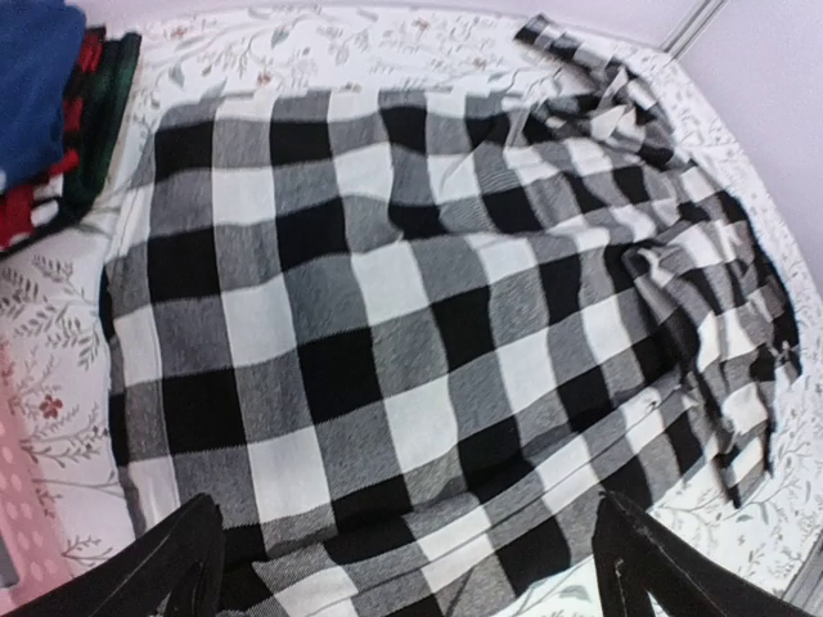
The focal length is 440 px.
The gap between the jaw tips and the cloth at (418, 320) is about 14.7 cm.
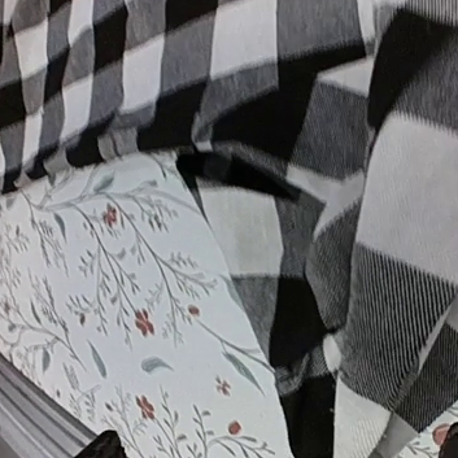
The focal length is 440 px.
The gap between the jaw tips and the cloth at (421, 73) is about 10.9 cm.
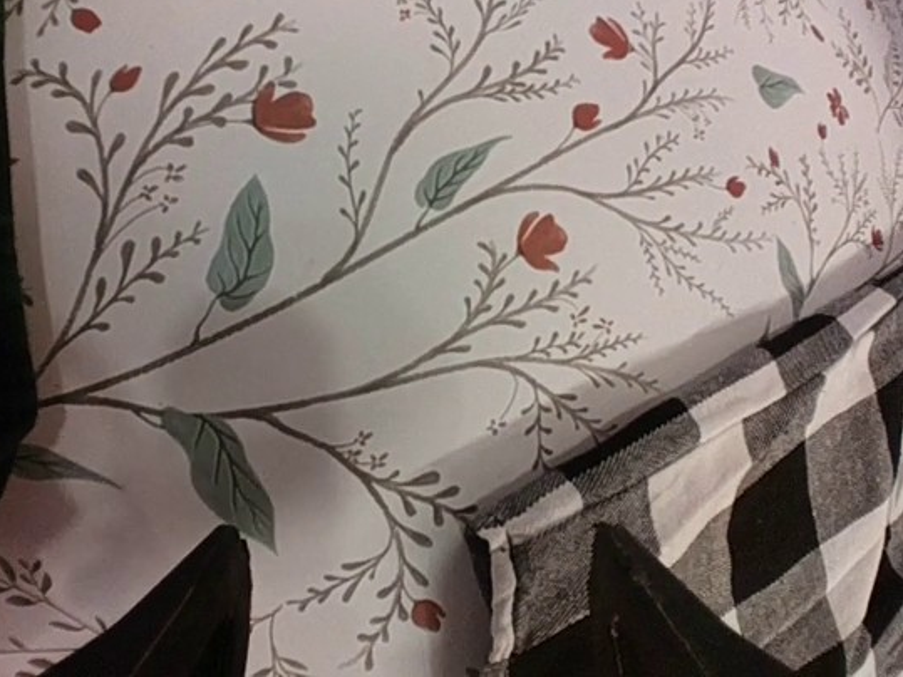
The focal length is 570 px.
The gap between the jaw tips and the cloth at (789, 485) is about 12.9 cm.
